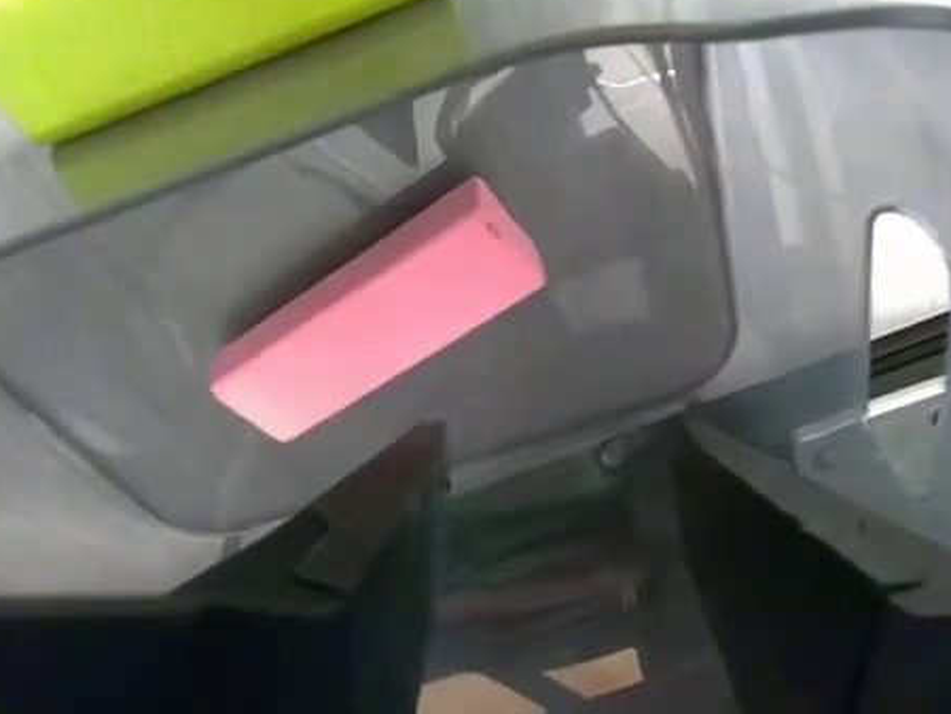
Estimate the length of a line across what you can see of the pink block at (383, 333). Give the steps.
Actual size ≈ 2.7 cm
Edges: (341, 270), (408, 370)
Size in the image = √((408 - 341)² + (370 - 270)²) = 120 px
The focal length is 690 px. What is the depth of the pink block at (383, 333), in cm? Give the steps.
Depth = focal length × actual size / size in the image = 690 × 2.7 / 120 = 15.5 cm
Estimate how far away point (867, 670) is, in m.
0.060
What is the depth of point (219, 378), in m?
0.158
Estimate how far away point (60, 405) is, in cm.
17.9
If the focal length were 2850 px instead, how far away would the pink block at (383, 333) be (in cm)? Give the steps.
Depth = focal length × actual size / size in the image = 2850 × 2.7 / 120 = 64.1 cm
